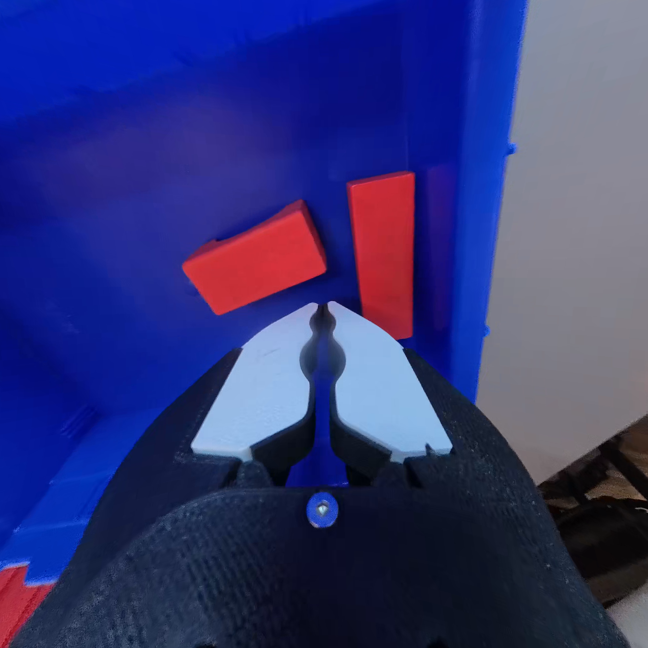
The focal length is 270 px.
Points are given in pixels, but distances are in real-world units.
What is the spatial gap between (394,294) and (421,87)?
82mm

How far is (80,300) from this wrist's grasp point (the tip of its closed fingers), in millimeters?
151

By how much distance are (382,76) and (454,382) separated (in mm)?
141

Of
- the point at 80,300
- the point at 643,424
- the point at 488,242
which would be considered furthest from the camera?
the point at 643,424

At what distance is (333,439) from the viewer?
0.076 m

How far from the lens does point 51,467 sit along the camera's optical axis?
190 mm

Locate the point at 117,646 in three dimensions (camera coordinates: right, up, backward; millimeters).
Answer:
(-27, -43, -36)

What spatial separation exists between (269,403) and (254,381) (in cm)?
1.0

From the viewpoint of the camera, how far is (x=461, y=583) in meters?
0.041

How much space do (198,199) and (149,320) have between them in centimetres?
8.8

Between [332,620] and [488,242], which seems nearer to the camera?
[332,620]

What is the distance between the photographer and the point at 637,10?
10.5cm

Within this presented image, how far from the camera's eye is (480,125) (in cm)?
8.3

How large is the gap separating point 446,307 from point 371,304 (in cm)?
3.6

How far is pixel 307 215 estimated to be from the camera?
125 mm

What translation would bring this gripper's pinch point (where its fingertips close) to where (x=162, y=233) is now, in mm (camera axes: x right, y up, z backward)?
(-87, 40, -2)

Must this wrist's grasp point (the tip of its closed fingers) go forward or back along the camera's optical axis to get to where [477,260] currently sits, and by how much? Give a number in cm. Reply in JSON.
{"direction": "back", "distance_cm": 3.8}

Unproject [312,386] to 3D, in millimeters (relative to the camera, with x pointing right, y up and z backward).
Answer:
(-3, -18, -80)

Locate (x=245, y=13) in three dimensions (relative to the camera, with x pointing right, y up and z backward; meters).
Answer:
(-0.027, 0.105, -0.092)

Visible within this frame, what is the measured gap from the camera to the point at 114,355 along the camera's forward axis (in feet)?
0.625

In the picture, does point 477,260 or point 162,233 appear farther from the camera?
point 162,233

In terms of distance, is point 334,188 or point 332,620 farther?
point 334,188

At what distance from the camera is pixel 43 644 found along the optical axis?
3.8 centimetres

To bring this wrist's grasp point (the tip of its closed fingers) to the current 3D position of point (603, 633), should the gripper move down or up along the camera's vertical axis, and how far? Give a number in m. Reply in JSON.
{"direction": "down", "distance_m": 0.054}

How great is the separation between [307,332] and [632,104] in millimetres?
176

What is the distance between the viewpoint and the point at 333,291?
167mm

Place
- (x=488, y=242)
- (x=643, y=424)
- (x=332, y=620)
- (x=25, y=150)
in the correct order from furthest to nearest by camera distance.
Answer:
(x=643, y=424)
(x=25, y=150)
(x=488, y=242)
(x=332, y=620)
